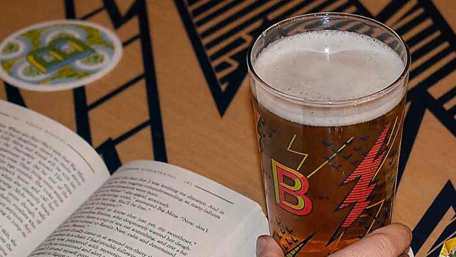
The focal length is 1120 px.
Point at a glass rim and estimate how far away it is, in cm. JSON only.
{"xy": [330, 102], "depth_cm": 59.7}
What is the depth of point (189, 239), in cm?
70.1
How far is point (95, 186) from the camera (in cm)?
77.3
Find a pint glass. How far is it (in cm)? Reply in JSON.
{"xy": [328, 130], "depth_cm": 61.0}
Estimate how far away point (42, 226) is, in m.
0.74
